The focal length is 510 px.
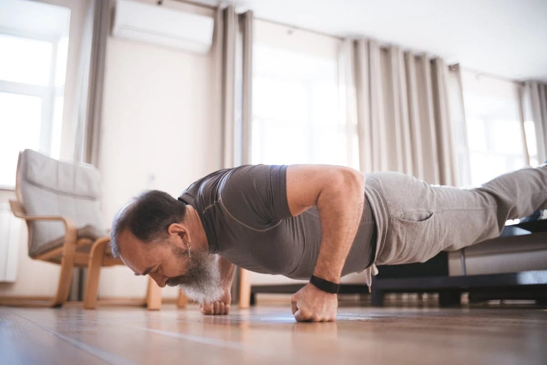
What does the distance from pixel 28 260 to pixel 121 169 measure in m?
1.03

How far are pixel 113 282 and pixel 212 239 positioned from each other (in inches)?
122

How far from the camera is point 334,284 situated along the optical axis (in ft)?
3.99

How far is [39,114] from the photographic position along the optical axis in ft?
14.9

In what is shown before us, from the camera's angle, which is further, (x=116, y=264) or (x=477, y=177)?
(x=477, y=177)

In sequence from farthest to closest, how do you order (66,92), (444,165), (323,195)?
(444,165) → (66,92) → (323,195)

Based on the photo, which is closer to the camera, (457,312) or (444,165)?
(457,312)

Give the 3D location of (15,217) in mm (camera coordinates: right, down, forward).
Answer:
(-1994, 269, 3902)

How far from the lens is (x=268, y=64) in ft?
18.2

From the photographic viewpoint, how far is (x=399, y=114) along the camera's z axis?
575 cm

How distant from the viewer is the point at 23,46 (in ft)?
15.3

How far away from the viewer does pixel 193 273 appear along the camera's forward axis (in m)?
1.41

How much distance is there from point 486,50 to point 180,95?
3752 mm

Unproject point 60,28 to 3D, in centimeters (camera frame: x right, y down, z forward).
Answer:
(-196, -142, 466)

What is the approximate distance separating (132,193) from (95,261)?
142cm

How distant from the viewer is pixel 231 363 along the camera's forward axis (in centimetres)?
51

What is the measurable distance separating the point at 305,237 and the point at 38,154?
2.75 meters

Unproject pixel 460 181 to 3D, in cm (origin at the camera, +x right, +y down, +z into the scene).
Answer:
(222, -1, 598)

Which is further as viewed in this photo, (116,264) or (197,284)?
(116,264)

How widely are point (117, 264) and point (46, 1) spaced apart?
2.56 meters

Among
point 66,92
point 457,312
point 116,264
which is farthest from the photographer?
point 66,92

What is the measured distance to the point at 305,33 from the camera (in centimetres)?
551

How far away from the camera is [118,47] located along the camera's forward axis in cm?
458
